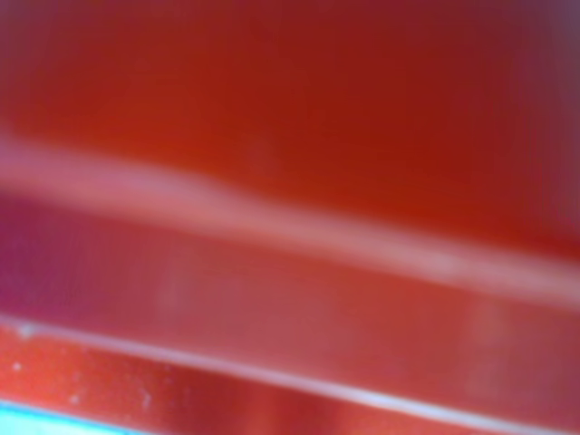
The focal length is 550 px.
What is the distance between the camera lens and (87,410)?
0.076 meters

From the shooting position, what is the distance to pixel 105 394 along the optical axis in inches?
3.00

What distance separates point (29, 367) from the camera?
0.250 feet

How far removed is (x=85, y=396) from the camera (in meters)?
0.076

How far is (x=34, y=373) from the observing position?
3.00 inches

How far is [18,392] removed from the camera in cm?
7.6

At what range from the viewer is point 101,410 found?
7.7 cm

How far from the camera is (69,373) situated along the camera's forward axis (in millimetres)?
76
